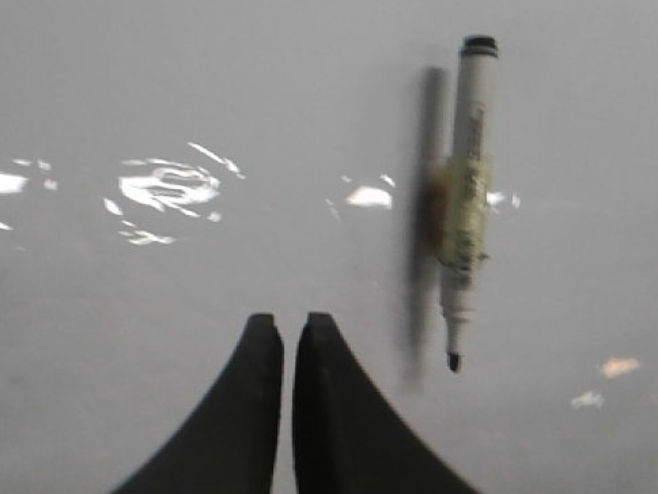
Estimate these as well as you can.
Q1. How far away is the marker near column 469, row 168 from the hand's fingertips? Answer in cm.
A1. approximately 16.7 centimetres

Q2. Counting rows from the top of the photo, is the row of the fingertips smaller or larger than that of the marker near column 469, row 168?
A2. larger

